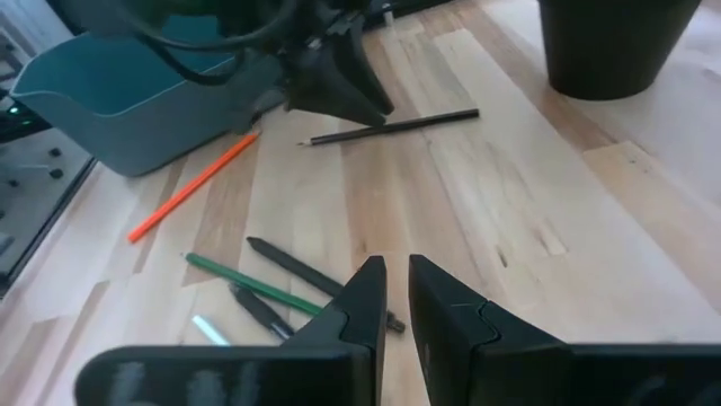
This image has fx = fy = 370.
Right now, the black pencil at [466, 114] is 25.5 cm from the gripper tips.
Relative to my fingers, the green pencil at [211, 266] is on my left.
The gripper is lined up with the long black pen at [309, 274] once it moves 4.5 cm to the left and 7.3 cm down.
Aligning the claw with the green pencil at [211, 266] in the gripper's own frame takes 12.4 cm to the left and 8.5 cm down.
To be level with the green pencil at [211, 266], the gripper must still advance 14.6 cm.
